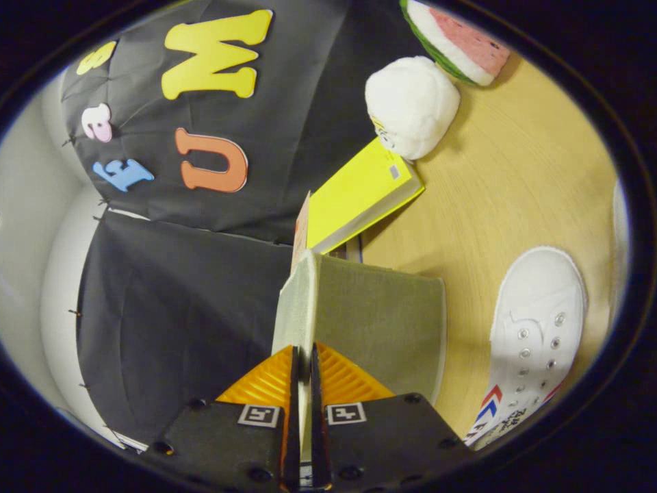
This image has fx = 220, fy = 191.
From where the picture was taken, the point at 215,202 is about 34 in away.
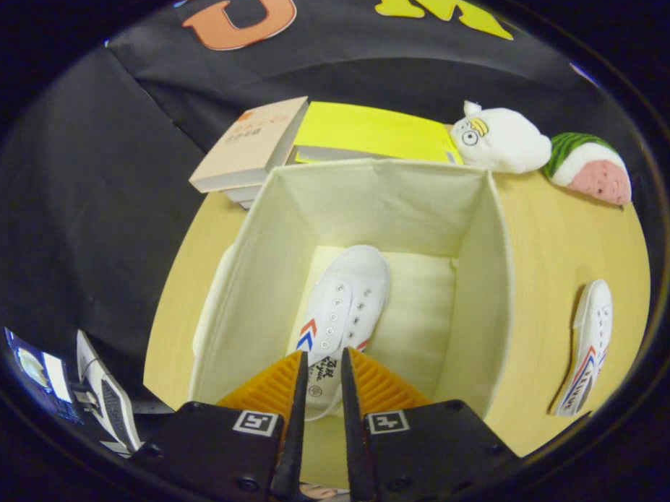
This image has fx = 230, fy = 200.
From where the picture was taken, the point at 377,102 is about 19 in away.
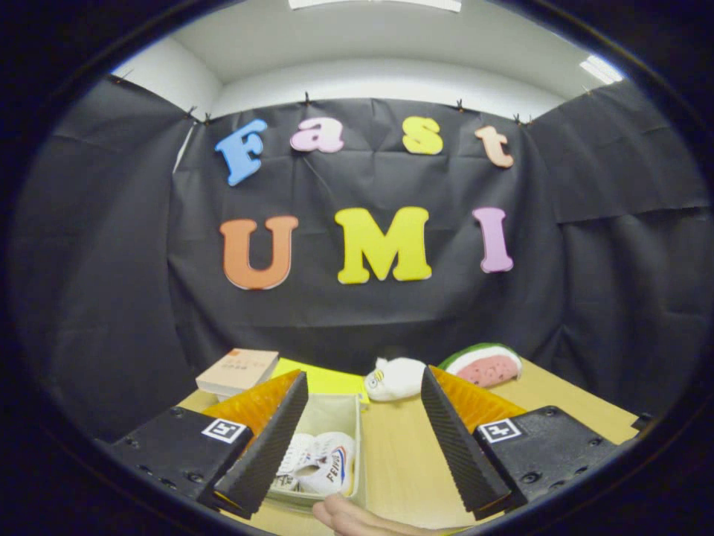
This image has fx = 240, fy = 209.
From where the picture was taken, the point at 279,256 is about 34 in away.
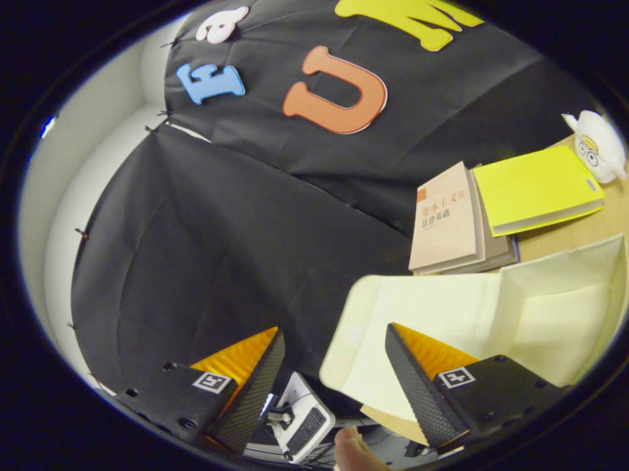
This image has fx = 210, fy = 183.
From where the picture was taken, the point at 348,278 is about 33 in away.
